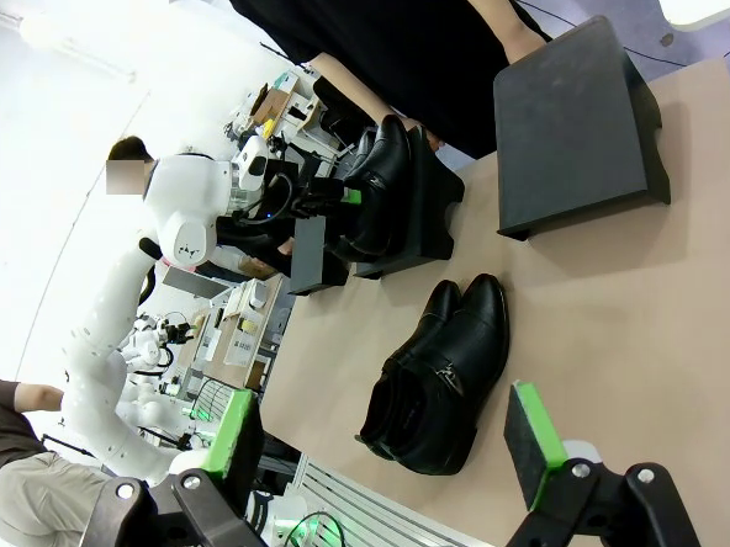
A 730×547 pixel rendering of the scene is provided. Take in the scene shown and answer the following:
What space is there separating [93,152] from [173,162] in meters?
5.161

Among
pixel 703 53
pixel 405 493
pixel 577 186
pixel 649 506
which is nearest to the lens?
pixel 649 506

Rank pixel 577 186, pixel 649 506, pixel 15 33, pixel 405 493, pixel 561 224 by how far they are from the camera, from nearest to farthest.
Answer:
pixel 649 506 < pixel 577 186 < pixel 561 224 < pixel 405 493 < pixel 15 33

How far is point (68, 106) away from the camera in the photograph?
437.8cm

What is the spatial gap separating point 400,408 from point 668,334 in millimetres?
321

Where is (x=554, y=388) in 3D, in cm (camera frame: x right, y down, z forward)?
(20.7, 12.6, 45.1)

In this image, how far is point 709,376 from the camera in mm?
301

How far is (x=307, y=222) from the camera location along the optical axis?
1154 mm

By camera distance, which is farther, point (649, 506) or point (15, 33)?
point (15, 33)

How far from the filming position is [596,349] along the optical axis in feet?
1.393

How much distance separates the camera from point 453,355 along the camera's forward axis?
523 mm

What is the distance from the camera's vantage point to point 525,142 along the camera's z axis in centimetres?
52.2

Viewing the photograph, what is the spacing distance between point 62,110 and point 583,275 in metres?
5.864

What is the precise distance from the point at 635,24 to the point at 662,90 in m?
1.657

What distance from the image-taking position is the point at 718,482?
0.252 metres

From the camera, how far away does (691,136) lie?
1.298 ft

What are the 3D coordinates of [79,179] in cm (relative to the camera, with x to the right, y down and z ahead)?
(-337.3, -112.2, 447.6)

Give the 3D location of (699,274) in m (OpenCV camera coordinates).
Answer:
(0.320, 0.000, 0.345)

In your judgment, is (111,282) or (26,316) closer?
(111,282)

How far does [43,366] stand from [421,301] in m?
4.938

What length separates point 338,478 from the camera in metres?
0.977

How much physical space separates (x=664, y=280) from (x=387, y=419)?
359 millimetres

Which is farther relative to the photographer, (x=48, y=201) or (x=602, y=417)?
(x=48, y=201)
